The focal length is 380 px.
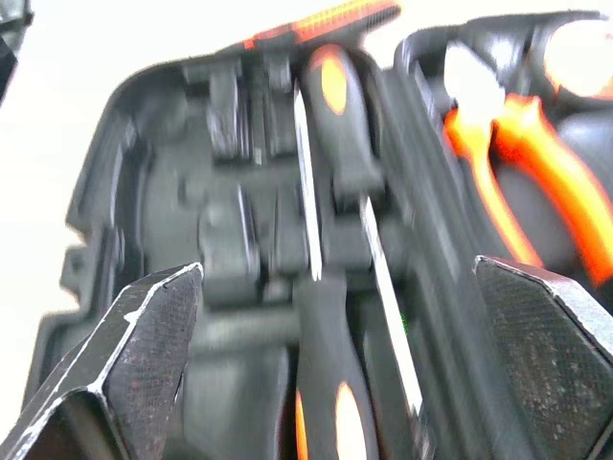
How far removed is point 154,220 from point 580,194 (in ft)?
0.56

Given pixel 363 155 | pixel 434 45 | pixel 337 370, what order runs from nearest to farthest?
pixel 337 370, pixel 363 155, pixel 434 45

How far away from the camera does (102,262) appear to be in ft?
0.47

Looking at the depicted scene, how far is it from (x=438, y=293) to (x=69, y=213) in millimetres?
143

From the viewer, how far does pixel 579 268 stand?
132 millimetres

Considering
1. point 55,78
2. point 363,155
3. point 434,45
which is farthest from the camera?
point 55,78

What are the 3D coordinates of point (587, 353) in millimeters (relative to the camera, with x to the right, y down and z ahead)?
(47, 20, 61)

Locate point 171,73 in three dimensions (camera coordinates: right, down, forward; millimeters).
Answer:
(-68, -83, 199)

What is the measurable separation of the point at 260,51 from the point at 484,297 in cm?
16.3

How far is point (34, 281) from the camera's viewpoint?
171 mm

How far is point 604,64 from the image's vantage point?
0.17m

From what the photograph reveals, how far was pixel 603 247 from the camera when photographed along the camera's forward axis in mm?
125

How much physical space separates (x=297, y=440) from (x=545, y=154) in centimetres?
14.1

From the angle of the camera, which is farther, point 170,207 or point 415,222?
point 170,207

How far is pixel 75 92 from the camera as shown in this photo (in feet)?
0.77

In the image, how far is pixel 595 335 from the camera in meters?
0.06

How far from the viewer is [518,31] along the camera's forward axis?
0.18m

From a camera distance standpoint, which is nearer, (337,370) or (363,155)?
(337,370)

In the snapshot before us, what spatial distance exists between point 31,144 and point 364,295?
8.22 inches

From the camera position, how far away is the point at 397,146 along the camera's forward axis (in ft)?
0.51

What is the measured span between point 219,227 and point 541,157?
0.433ft

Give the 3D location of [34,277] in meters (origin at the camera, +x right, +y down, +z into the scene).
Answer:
(-0.122, 0.022, 0.172)
